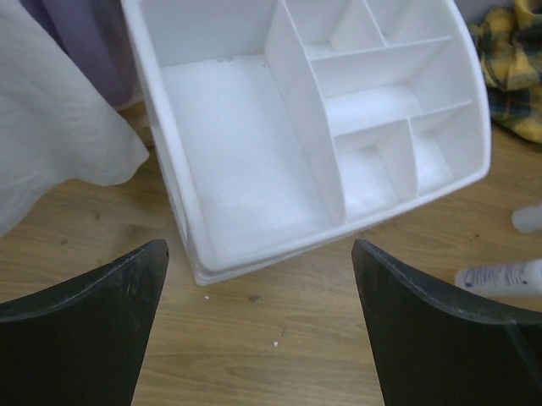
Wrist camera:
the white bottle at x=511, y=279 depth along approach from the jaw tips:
107 millimeters
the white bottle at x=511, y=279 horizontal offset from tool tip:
right by 297 millimeters
